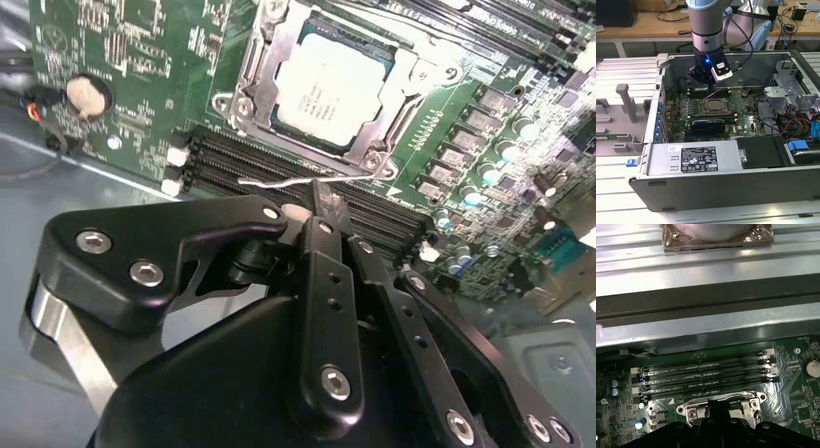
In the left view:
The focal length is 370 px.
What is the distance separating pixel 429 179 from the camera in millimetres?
196

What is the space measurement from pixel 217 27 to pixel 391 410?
0.545 ft

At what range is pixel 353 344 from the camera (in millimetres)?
76

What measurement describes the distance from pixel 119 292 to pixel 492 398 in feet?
0.29

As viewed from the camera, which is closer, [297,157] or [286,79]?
[286,79]

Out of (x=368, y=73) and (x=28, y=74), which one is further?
(x=28, y=74)

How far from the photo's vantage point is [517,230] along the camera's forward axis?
0.21 m

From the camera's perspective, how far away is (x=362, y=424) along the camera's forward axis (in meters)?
0.07

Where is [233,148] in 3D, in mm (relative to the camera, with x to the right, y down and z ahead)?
(-35, -39, 202)

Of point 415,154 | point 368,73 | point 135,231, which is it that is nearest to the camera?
point 135,231

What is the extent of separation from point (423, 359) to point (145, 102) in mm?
181

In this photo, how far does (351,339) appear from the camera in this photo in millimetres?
76

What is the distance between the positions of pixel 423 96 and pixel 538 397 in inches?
5.07

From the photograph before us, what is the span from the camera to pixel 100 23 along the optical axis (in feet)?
0.56

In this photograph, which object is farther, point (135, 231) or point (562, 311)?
point (562, 311)

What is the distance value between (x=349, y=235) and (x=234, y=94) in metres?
0.10

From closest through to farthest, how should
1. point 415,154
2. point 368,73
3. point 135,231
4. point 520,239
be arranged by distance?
1. point 135,231
2. point 368,73
3. point 415,154
4. point 520,239

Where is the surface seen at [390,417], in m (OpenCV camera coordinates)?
(0.018, 0.039, 0.072)

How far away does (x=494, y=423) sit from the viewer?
8.7 centimetres

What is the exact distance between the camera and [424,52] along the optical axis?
160 mm

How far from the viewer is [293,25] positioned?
157mm

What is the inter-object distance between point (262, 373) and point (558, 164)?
19.2 cm

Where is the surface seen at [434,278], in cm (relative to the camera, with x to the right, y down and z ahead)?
(9.2, 3.8, 24.5)
